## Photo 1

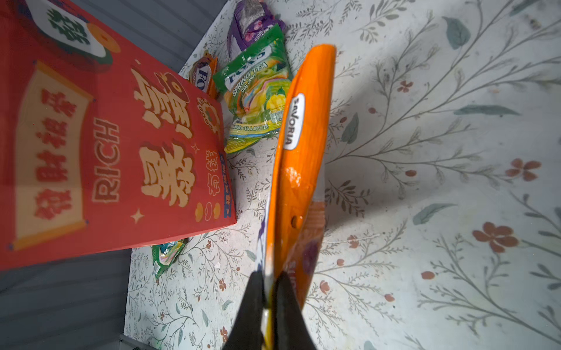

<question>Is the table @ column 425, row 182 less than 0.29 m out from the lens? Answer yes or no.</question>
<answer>Yes.</answer>
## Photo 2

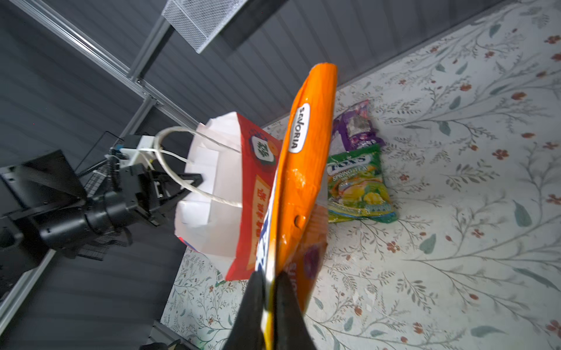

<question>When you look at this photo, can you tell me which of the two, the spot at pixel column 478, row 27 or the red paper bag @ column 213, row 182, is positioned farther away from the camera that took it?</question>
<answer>spot at pixel column 478, row 27</answer>
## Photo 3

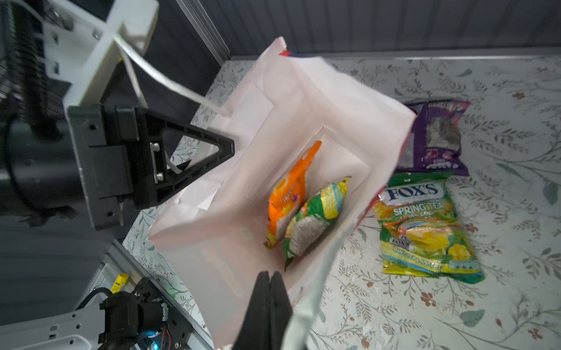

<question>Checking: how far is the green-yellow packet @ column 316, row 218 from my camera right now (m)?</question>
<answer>0.243</answer>
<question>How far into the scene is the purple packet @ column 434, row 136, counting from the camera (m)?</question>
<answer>0.344</answer>
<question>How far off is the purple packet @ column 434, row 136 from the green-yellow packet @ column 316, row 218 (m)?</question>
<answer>0.276</answer>
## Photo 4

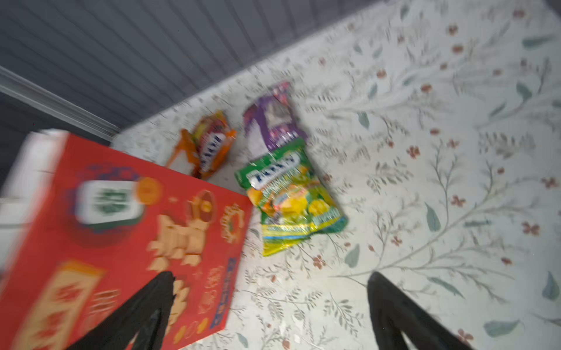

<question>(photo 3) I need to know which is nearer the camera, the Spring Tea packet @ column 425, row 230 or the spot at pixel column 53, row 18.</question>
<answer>spot at pixel column 53, row 18</answer>
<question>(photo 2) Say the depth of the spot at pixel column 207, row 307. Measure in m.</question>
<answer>0.558</answer>
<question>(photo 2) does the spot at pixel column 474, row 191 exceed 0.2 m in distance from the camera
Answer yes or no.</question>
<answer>Yes.</answer>
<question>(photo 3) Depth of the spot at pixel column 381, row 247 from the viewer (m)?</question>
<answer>0.325</answer>
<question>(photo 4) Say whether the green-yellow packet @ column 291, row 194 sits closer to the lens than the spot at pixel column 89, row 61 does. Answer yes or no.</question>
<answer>Yes.</answer>
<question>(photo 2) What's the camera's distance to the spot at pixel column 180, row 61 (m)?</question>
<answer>0.706</answer>
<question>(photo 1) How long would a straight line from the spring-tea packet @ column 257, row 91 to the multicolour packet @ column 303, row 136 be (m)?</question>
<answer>0.216</answer>
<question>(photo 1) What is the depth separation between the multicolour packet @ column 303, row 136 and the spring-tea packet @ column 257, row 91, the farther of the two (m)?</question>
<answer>0.193</answer>
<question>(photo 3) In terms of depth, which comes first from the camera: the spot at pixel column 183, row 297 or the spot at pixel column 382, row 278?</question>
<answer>spot at pixel column 382, row 278</answer>
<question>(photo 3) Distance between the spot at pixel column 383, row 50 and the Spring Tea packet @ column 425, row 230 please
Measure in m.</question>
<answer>0.448</answer>
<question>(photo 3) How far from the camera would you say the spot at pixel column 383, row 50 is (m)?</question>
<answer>0.523</answer>
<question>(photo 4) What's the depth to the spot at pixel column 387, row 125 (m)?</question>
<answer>0.320</answer>
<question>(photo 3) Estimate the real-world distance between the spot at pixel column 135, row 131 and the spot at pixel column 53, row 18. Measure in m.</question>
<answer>0.081</answer>
